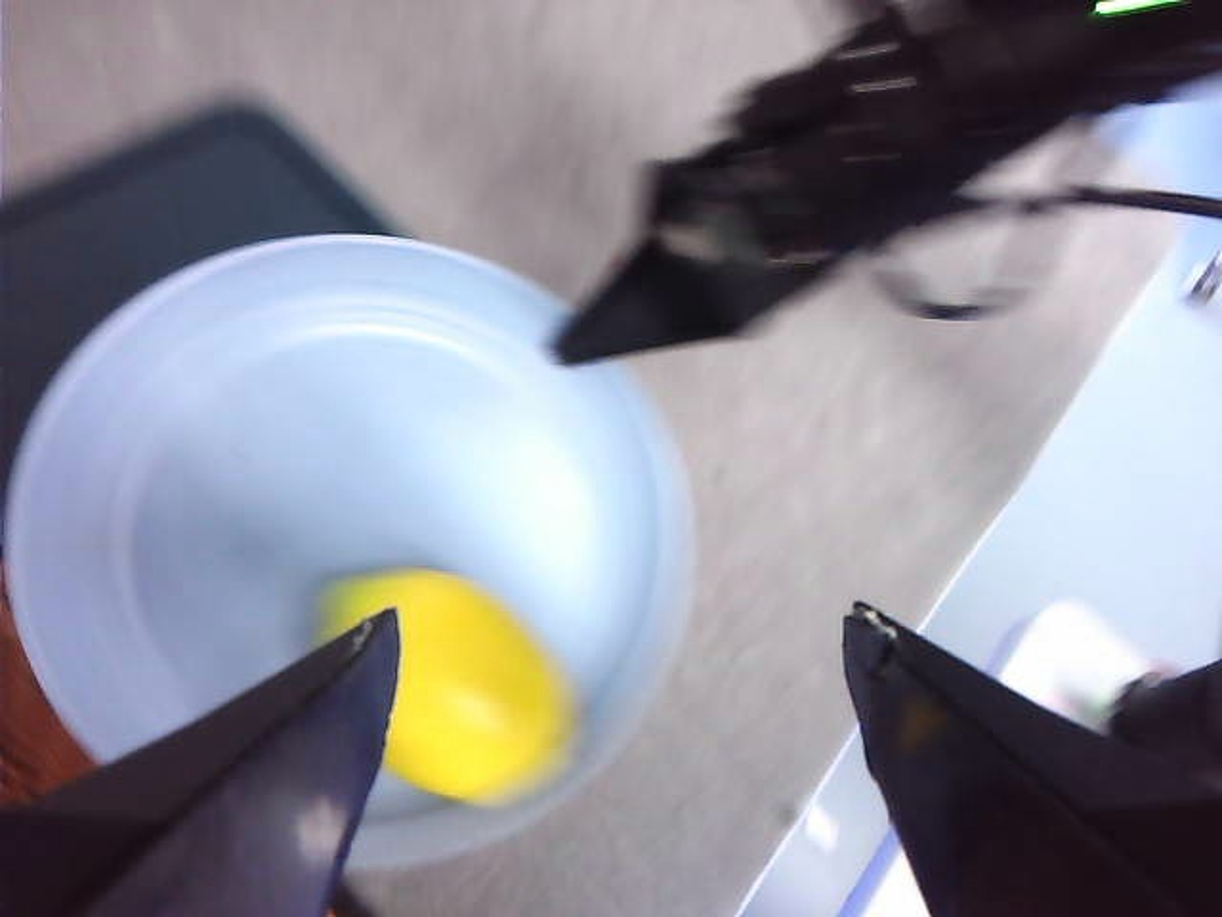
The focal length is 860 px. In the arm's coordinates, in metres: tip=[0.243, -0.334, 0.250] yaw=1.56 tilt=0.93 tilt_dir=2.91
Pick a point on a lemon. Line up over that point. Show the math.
Lemon: pixel (482, 715)
Spot straight below the gripper: (453, 846)
Gap right in the image ≈ -0.004 m
Gap up in the image ≈ 0.024 m
Image right, in the arm's axes = (cos(yaw), sin(yaw)) = (cos(1.56), sin(1.56)) = (0.011, 1.000)
Image up, in the arm's axes = (-sin(yaw), cos(yaw)) = (-1.000, 0.011)
Move = gap right · image right + gap up · image up = -0.004 · (0.011, 1.000) + 0.024 · (-1.000, 0.011) = (-0.024, -0.004) m
New position = tip + move = (0.243, -0.334) + (-0.024, -0.004) = (0.219, -0.338) m
Distance to move = √((-0.024)² + (-0.004)²) = 0.024 m
Lined up already (within 0.02 m)? 0.024 ≥ 0.02, so no
